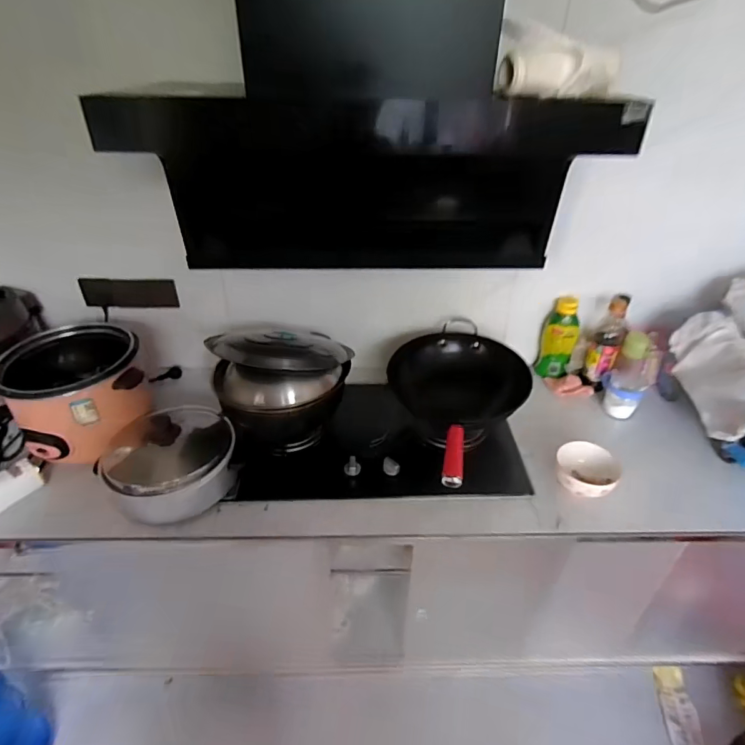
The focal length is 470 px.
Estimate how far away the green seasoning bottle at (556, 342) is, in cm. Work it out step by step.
Opposite edges: (569, 295), (549, 378)
Actual size ≈ 24.4 cm
Size in pixels = √((569 − 549)² + (378 − 295)²) = 85 px
Depth = focal length × actual size ÷ size in pixels = 470 × 24.4 ÷ 85 = 134.9 cm
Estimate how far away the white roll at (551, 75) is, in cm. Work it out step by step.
Opposite edges: (498, 73), (618, 71)
Actual size ≈ 19.5 cm
Size in pixels = √((618 − 498)² + (73 − 71)²) = 120 px
Depth = focal length × actual size ÷ size in pixels = 470 × 19.5 ÷ 120 = 76.4 cm
